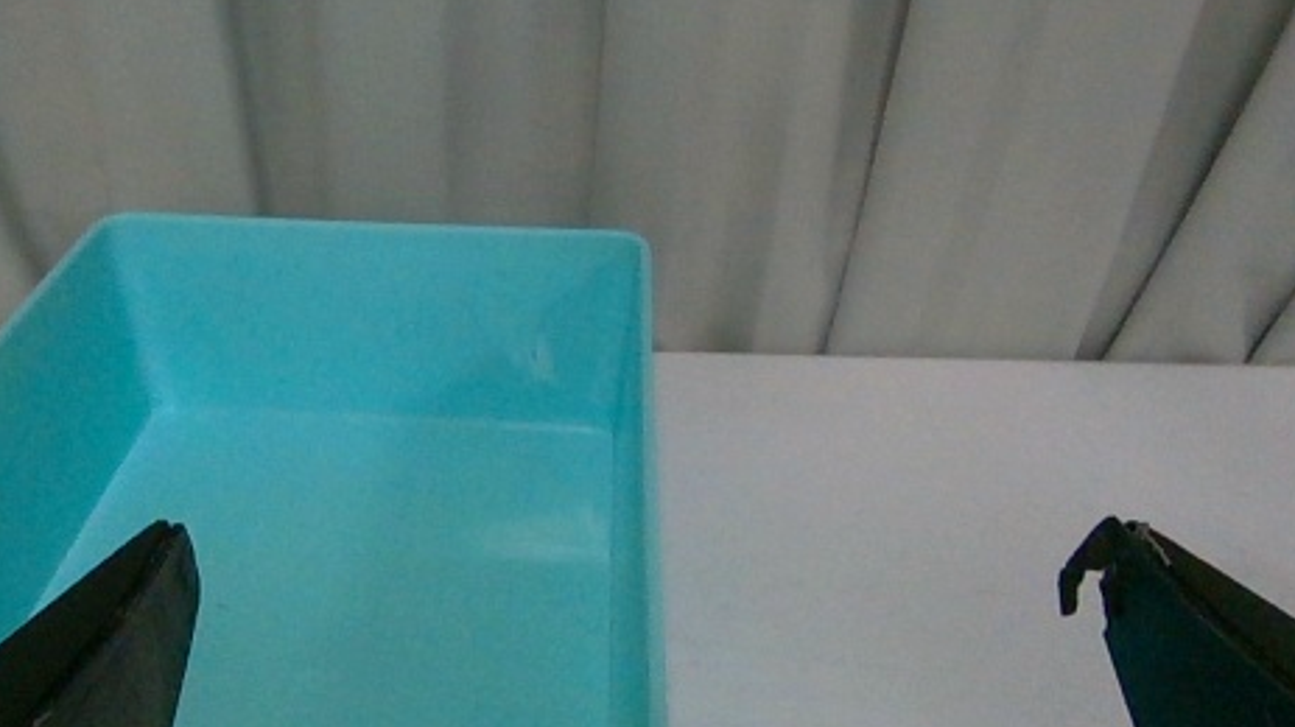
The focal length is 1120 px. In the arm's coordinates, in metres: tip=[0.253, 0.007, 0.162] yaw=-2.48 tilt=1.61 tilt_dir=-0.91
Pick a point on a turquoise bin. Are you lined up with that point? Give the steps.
Turquoise bin: at (359, 532)
Going straight down, the gripper lands: below the image
Error right in the image ≈ -0.074 m
Error up in the image ≈ 0.286 m
Image right, in the arm's axes = (cos(yaw), sin(yaw)) = (cos(-2.48), sin(-2.48)) = (-0.789, -0.614)
Image up, in the arm's axes = (-sin(yaw), cos(yaw)) = (0.614, -0.789)
Move = error right × image right + error up × image up = -0.074 × (-0.789, -0.614) + 0.286 × (0.614, -0.789) = (0.234, -0.180) m
Goal = tip + move = (0.253, 0.007) + (0.234, -0.180) = (0.487, -0.173) m
Distance to move = √(0.234² + (-0.180)²) = 0.295 m
Lined up (within 0.02 m)? 0.295 ≥ 0.02, so no
